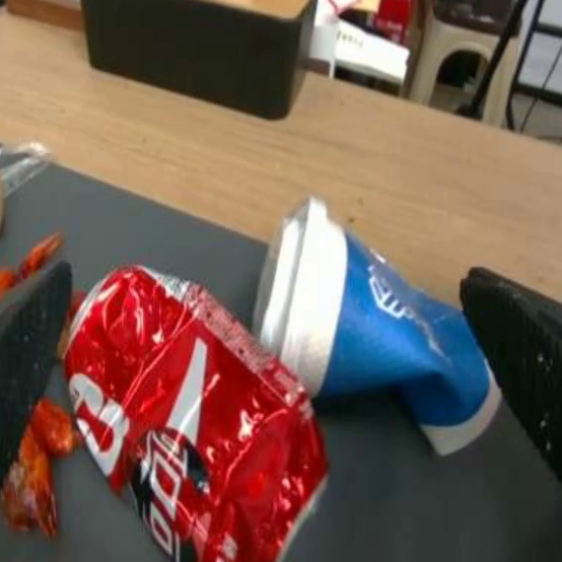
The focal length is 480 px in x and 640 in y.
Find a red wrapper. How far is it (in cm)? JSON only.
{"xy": [194, 415], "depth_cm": 21.7}
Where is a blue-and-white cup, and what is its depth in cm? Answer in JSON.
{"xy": [381, 335], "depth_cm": 21.4}
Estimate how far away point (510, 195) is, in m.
0.415
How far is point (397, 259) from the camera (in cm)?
35.6
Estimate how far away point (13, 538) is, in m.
0.219
